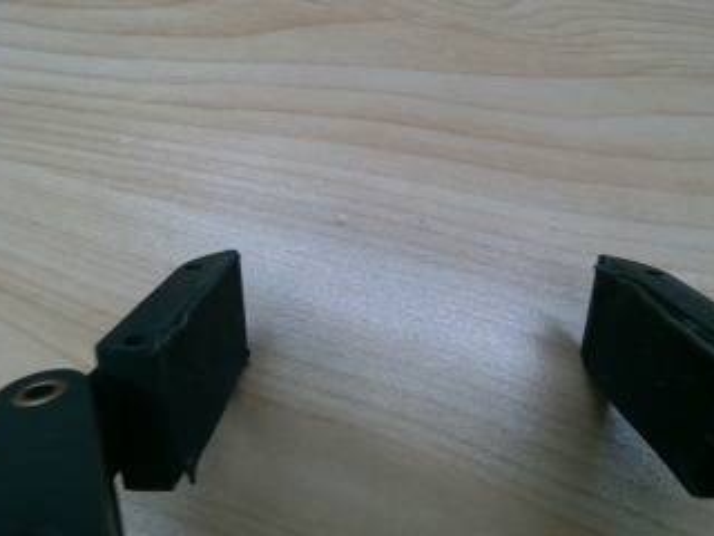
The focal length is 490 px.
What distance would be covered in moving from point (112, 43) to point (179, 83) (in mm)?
30

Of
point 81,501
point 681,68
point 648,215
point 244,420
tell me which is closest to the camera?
point 81,501

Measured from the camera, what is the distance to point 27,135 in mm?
135

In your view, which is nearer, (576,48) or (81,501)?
(81,501)

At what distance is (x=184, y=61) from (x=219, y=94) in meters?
0.02

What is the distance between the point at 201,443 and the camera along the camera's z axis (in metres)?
0.07

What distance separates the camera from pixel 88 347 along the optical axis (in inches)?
4.15

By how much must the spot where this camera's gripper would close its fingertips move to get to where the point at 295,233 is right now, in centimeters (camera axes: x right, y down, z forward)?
(-2.8, -1.5, 0.6)

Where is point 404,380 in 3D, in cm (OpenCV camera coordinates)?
(1.0, 2.3, 10.0)

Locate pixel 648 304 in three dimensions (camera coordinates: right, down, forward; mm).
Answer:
(44, 6, 71)

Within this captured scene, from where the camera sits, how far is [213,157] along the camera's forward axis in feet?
0.42

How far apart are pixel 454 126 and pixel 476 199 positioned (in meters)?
0.03

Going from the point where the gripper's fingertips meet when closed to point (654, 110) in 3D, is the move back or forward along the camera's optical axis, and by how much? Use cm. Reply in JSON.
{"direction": "forward", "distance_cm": 2.2}

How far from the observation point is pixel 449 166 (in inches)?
4.96

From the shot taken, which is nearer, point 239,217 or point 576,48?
point 239,217

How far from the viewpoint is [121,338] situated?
6.5cm

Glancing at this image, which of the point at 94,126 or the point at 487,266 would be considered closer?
the point at 487,266

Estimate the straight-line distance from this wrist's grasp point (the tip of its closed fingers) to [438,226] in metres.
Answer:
0.02

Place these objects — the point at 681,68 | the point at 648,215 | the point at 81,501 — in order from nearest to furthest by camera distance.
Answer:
the point at 81,501
the point at 648,215
the point at 681,68

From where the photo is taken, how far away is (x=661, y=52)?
145 mm

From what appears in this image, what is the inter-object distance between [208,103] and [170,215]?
0.04 meters

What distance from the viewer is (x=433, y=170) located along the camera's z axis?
0.12 m

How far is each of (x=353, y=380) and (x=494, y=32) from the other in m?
0.12

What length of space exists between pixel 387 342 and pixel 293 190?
0.05 meters

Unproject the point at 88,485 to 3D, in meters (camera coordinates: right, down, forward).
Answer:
(-0.026, 0.021, 0.048)

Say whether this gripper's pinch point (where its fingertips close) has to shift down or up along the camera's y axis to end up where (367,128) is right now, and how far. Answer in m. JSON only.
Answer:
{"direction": "up", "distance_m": 0.045}

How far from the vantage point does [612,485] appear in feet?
0.29
